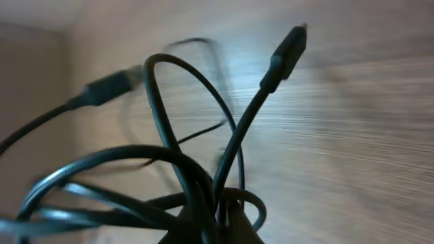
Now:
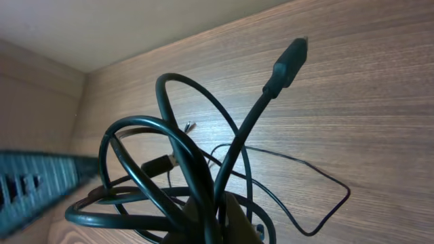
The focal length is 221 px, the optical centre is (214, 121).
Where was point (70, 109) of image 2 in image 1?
[55, 80]
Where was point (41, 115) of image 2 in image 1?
[23, 94]
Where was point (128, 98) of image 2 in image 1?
[97, 60]
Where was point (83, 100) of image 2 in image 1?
[65, 67]
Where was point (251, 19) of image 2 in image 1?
out of view
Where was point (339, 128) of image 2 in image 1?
[432, 89]
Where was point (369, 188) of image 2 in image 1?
out of view
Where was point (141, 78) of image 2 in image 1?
[103, 30]
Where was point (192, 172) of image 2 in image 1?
on the gripper
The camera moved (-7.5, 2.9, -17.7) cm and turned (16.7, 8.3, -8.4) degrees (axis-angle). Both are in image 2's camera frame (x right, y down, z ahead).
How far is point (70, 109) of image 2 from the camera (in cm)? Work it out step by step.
Match in image 1: (55, 80)
Lens distortion: small
With the camera's turn undone = (55, 80) rotated by (-16.7, -8.3, 8.4) degrees = (10, 116)
Parallax in x = 10 - 70 = -60 px
Pixels from centre = 10 - 214 = -204 px
Depth = (focal length × move right - pixels from centre × move ahead) / parallax = (221 × (-7.5) - (-204) × (-17.7)) / (-60) = (-1657.5 - 3610.8) / (-60) = -5268.3 / (-60) = 87.8 cm
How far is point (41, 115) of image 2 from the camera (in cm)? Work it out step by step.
Match in image 1: (23, 94)
Lens distortion: small
With the camera's turn undone = (23, 94) rotated by (-16.7, -8.3, 8.4) degrees = (-36, 125)
Parallax in x = -36 - 41 = -77 px
Pixels from centre = -36 - 214 = -250 px
Depth = (focal length × move right - pixels from centre × move ahead) / parallax = (221 × (-7.5) - (-250) × (-17.7)) / (-77) = (-1657.5 - 4425) / (-77) = -6082.5 / (-77) = 79.0 cm
